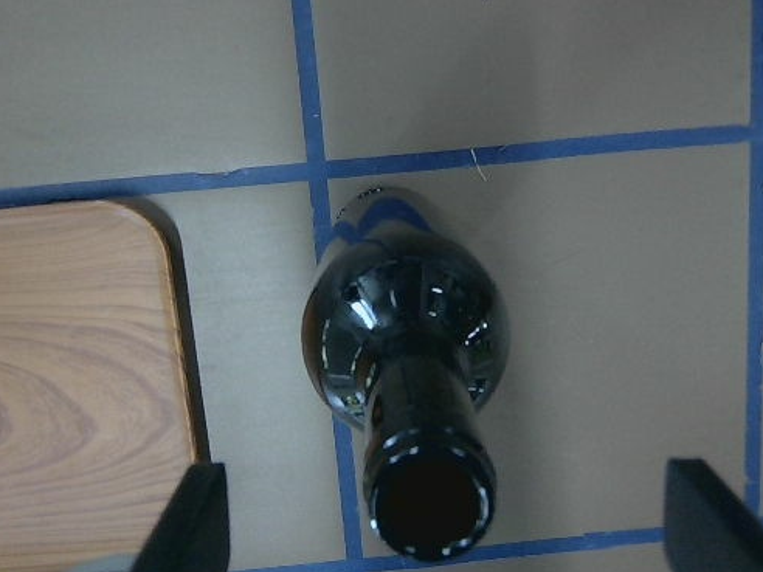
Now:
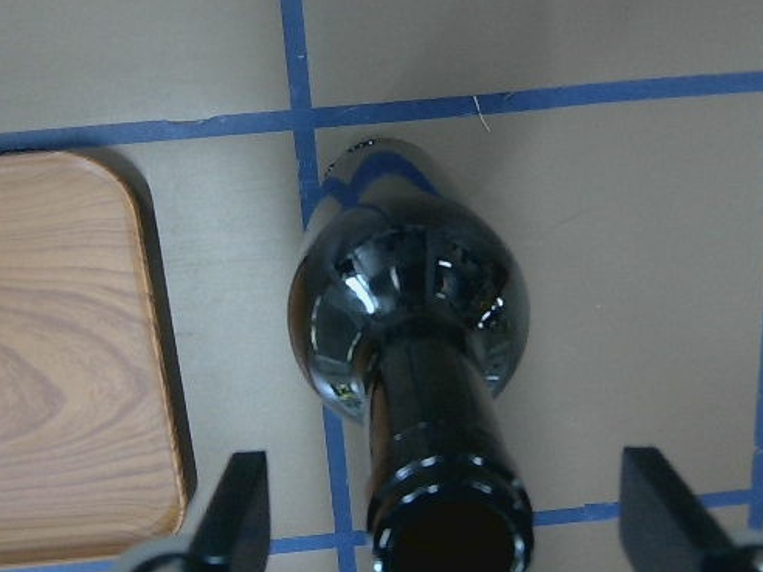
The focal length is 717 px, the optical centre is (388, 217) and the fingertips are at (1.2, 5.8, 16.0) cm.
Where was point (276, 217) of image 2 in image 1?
[293, 259]
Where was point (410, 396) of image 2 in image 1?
[400, 387]
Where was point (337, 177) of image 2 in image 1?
[347, 220]
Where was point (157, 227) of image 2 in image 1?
[185, 268]
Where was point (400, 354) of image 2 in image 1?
[395, 360]
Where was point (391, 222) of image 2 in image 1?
[391, 254]
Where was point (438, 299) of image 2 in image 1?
[429, 317]
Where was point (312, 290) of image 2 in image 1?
[322, 315]
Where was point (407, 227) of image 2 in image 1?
[404, 258]
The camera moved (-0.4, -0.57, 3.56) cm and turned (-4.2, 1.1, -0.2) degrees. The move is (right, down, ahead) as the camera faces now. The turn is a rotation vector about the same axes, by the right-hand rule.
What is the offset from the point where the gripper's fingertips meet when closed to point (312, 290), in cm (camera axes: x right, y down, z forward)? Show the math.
Same point in image 1: (322, 315)
Lens distortion: small
Without the rotation = (322, 315) rotated by (4.2, -1.1, 0.2) degrees = (308, 262)
Shift in y = 262 - 290 = -28 px
Pixels from centre = 262 - 217 = 45 px
Depth = (focal length * move down - pixels from centre * move ahead) / shift = (717 * (-0.57) - 45 * 3.56) / (-28) = (-408.69 - 160.2) / (-28) = -568.89 / (-28) = 20.3 cm
Right of the camera = (x - centre x) * depth / focal length = (312 - 388) * 20.3 / 717 = -2.2 cm
Down from the camera = (y - centre y) * depth / focal length = (290 - 217) * 20.3 / 717 = 2.1 cm
From the fingertips = (right, down, depth) - fingertips = (-2.2, 2.1, 20.3) - (1.2, 5.8, 16.0) = (-3.4, -3.7, 4.3) cm
Between the fingers? no
